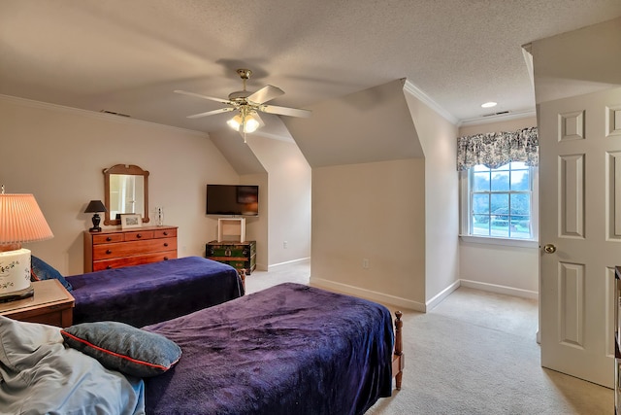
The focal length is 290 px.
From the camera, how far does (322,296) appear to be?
2.14m

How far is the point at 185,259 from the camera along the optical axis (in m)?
3.40

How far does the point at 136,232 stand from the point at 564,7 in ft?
15.6

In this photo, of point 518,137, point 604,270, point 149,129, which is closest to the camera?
point 604,270

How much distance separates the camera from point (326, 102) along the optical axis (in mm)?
3439

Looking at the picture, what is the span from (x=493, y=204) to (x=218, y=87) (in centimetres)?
393

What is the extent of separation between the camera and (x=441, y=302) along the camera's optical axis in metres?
3.75

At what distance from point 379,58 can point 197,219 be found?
4.10 meters

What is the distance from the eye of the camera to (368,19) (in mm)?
1880

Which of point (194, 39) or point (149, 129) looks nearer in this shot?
point (194, 39)

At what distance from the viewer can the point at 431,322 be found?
10.4 feet

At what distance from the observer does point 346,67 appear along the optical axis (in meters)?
2.55

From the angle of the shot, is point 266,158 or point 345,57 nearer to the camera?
point 345,57

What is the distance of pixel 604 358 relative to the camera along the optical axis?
2.03 meters

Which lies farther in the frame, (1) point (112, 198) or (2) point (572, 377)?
(1) point (112, 198)

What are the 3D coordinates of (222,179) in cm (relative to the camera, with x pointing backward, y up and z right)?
(-560, 54, -168)

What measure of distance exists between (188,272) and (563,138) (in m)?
3.36

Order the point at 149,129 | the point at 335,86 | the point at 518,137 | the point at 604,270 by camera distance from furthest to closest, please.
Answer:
the point at 149,129 → the point at 518,137 → the point at 335,86 → the point at 604,270

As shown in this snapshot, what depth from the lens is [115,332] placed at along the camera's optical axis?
120 cm

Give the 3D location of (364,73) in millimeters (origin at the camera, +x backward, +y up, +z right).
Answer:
(-2668, 1219, 490)

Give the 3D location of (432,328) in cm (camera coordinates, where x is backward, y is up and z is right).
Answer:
(-300, -124, 125)

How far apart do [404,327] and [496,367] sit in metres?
0.90

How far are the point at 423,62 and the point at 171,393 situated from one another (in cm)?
278
